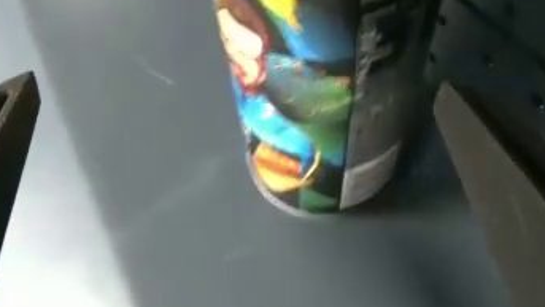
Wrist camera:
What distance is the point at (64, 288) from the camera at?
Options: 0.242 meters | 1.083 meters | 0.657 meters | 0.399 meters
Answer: 0.242 meters
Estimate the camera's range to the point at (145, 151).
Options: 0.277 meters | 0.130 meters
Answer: 0.277 meters
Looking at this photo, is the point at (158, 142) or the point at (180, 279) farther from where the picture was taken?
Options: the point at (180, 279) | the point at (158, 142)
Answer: the point at (158, 142)
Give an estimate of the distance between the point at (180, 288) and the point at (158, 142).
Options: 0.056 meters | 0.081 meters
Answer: 0.081 meters
